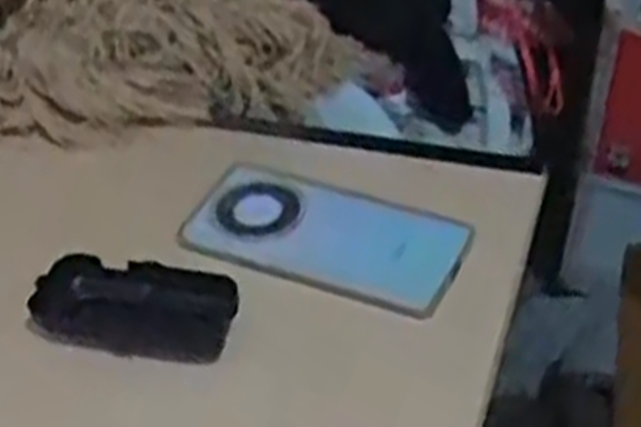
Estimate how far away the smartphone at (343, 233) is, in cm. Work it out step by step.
Edges: (203, 201), (455, 276)
Real size across the view ≈ 15.9 cm
Size in the image = √((455 - 203)² + (276 - 201)²) = 263 px
Focal length ≈ 1180 px
Distance = focal length × real size / size in the image = 1180 × 15.9 / 263 = 71.3 cm
